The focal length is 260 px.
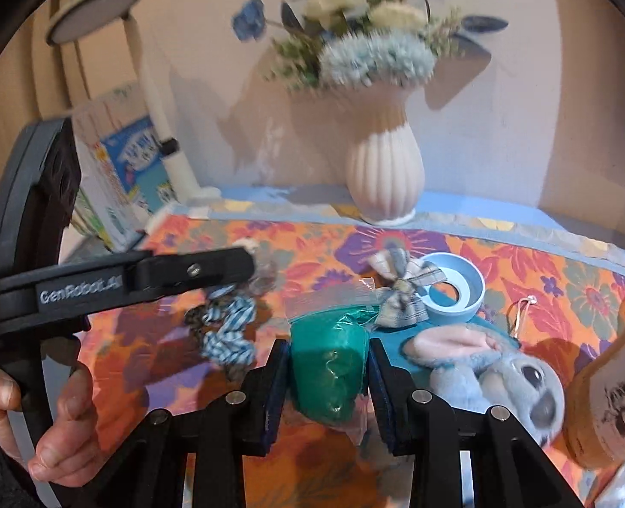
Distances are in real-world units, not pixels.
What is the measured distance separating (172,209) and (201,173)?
5.15 inches

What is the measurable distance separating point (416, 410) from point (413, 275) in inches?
5.34

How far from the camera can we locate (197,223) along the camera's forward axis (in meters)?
0.379

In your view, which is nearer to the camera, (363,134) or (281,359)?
(281,359)

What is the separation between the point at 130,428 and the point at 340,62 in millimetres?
370

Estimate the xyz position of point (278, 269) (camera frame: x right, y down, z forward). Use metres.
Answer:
(-0.035, 0.015, 0.272)

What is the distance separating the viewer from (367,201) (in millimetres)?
286

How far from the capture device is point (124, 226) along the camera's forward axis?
0.422 metres

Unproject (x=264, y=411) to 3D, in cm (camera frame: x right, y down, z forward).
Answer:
(-1.5, 4.7, 6.9)

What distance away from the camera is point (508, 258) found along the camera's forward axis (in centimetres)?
21.9

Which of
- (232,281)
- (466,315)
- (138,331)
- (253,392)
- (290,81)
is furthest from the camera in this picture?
(290,81)

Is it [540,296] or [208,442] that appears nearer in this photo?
[208,442]

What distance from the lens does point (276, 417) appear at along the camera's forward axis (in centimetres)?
7.5

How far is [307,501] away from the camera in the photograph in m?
0.108

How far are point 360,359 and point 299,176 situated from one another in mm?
379

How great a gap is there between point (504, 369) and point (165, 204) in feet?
1.921

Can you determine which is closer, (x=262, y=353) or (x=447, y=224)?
(x=262, y=353)

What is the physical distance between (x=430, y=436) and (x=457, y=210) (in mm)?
323

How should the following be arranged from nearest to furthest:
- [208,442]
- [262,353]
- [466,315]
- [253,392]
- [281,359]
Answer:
[208,442], [253,392], [281,359], [466,315], [262,353]

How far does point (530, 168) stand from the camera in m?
0.269

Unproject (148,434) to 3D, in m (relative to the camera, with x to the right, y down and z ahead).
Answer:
(-0.048, 0.050, 0.052)

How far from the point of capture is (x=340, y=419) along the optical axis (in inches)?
3.51

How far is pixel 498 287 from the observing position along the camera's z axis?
20.0cm
